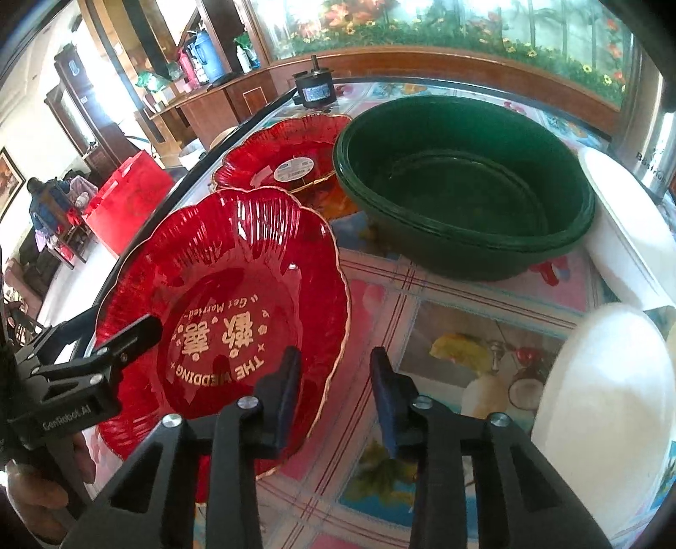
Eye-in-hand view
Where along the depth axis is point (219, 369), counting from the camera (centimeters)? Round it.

roughly 16 cm

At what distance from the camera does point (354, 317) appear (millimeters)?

roughly 161 mm

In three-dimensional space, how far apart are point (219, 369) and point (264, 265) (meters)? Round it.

roughly 0.08 m

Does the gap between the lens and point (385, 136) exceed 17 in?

no

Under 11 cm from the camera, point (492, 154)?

no

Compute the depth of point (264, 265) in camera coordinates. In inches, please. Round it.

roughly 7 in

